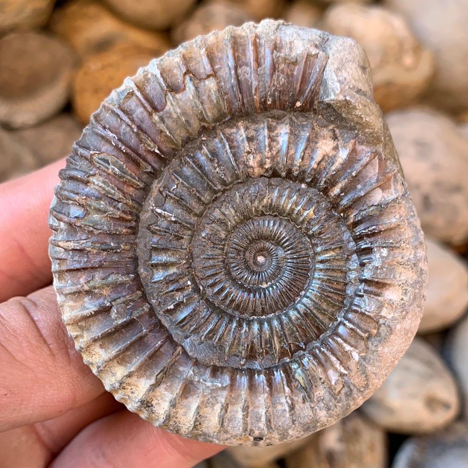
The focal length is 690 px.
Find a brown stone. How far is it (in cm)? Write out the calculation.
Position in the image: (239, 236)
Opposite edges: (229, 443), (252, 23)
Apparent size = √((252 - 229)² + (443 - 23)²) = 421 px
Physical size ≈ 8.0 cm
Distance from the camera = focal length · physical size / apparent size = 690 · 8.0 / 421 = 13.1 cm
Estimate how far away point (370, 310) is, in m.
0.13
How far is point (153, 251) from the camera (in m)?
0.13
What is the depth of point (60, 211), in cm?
13.2
